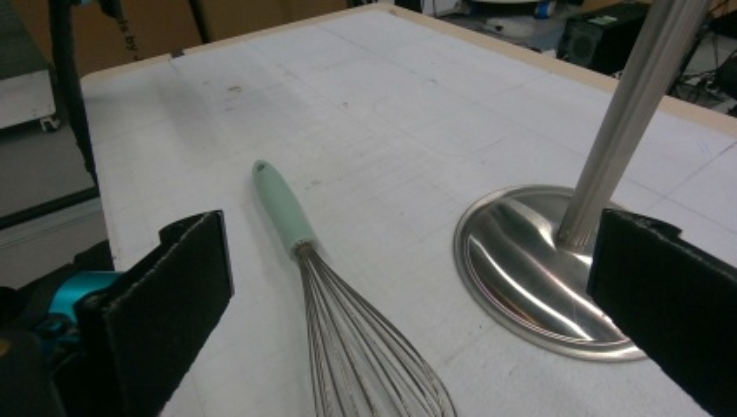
estimated depth of pixel (642, 59)	0.167 metres
depth at pixel (517, 310)	0.219 metres
pixel (440, 315) distance to camera	0.225 metres
distance camera to pixel (449, 256)	0.258 metres
pixel (84, 46) distance from lens	1.589 metres
pixel (426, 230) depth	0.278 metres
pixel (557, 207) depth estimate	0.278 metres
